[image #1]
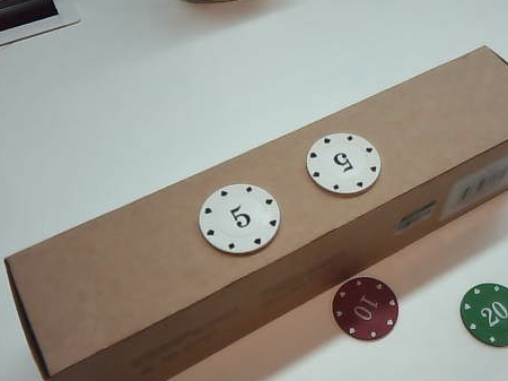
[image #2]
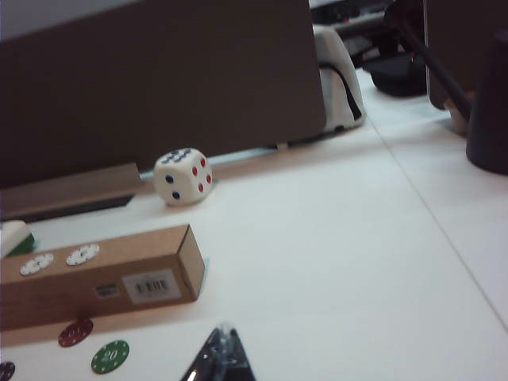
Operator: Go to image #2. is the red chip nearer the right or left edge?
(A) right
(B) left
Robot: B
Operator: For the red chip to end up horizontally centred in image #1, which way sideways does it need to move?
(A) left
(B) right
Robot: A
